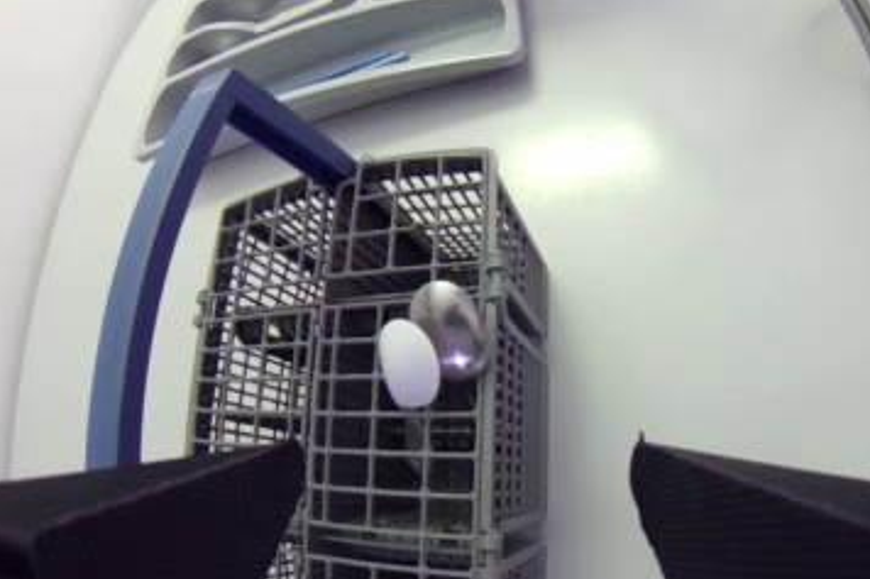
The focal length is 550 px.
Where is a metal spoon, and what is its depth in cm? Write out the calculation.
Position in the image: (443, 309)
Edges: (426, 284), (478, 373)
Span in pixels = √((478 - 426)² + (373 - 284)²) = 103 px
True span ≈ 3.5 cm
Distance from the camera = focal length · true span / span in pixels = 550 · 3.5 / 103 = 18.7 cm
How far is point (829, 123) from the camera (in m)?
0.288
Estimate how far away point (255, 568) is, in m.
0.082
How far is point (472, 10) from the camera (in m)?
0.394
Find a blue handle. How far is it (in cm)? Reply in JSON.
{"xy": [230, 101], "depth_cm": 16.3}
